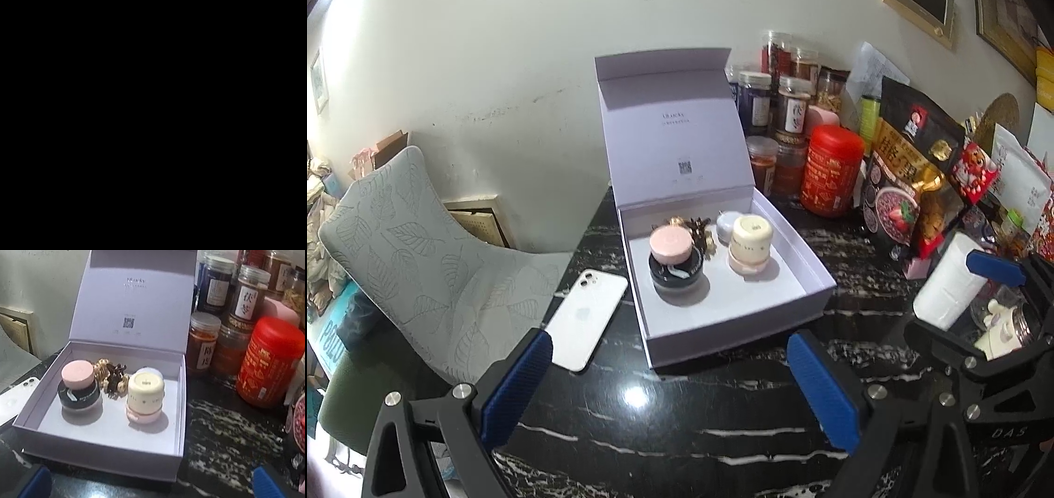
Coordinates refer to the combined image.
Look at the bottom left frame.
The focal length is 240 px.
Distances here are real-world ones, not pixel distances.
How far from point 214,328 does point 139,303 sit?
5.74 inches

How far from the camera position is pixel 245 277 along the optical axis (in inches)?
15.65

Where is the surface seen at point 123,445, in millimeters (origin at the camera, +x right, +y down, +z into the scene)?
(-41, 102, 334)

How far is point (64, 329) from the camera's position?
0.86 meters

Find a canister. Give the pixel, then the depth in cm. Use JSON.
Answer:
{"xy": [269, 362], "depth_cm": 37.0}

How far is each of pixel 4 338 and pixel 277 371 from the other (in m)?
1.00

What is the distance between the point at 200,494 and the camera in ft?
0.93

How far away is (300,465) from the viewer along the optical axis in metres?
0.29

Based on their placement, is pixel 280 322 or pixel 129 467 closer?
pixel 129 467

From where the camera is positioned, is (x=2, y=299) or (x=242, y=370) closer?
(x=242, y=370)

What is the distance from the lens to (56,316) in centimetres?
85.4

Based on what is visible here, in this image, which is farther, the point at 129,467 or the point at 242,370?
the point at 242,370

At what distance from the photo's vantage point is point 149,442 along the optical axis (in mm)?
342

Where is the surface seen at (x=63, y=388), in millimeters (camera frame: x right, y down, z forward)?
(-138, 22, 357)

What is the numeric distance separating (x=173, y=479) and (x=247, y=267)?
381 millimetres

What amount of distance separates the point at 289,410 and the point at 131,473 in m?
0.29

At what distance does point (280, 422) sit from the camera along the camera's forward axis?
0.40 metres

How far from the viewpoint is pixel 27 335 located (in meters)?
0.96
